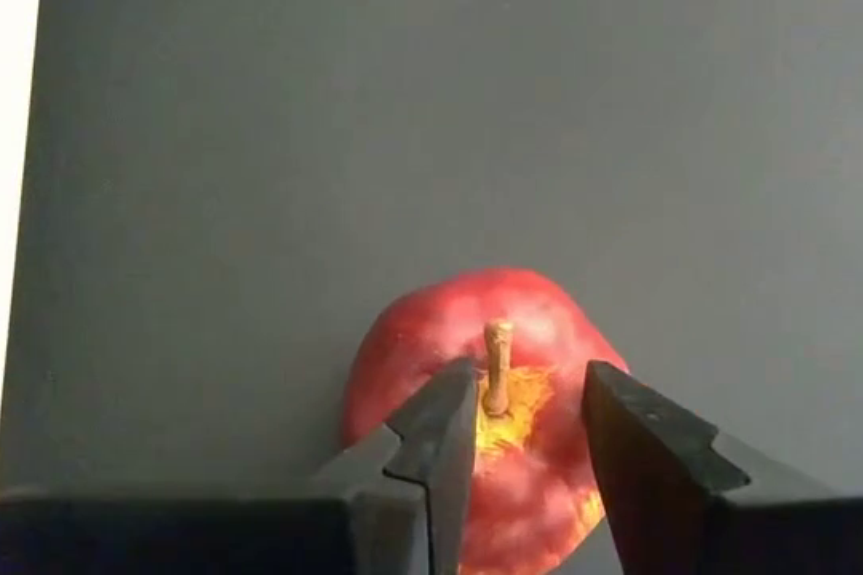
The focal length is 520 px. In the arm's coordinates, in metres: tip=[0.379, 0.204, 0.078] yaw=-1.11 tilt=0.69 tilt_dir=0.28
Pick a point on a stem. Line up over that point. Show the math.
Stem: pixel (497, 366)
Going straight down, the gripper lands at: (538, 378)
Gap right in the image ~ -0.009 m
Gap up in the image ~ 0.001 m
Image right, in the arm's axes = (cos(yaw), sin(yaw)) = (cos(-1.11), sin(-1.11)) = (0.445, -0.896)
Image up, in the arm's axes = (-sin(yaw), cos(yaw)) = (0.896, 0.445)
Move = gap right * image right + gap up * image up = -0.009 * (0.445, -0.896) + 0.001 * (0.896, 0.445) = (-0.003, 0.009) m
Target = tip + move = (0.379, 0.204) + (-0.003, 0.009) = (0.376, 0.213) m
Length of the move = sqrt((-0.003)**2 + 0.009**2) = 0.009 m
Lined up before moving (within 0.02 m)? 0.009 < 0.02, so yes
